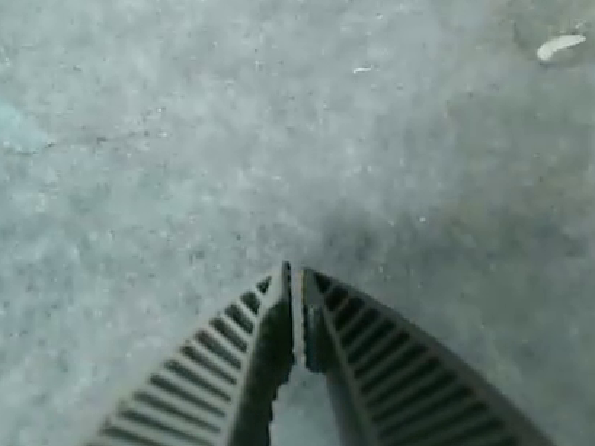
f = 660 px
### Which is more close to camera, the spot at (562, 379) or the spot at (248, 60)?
spot at (562, 379)

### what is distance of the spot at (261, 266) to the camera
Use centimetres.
16.3

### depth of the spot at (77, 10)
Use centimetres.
18.6

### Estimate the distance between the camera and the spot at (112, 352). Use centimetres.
16.3

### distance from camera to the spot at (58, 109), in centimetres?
18.0

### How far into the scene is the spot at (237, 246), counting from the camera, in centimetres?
16.5

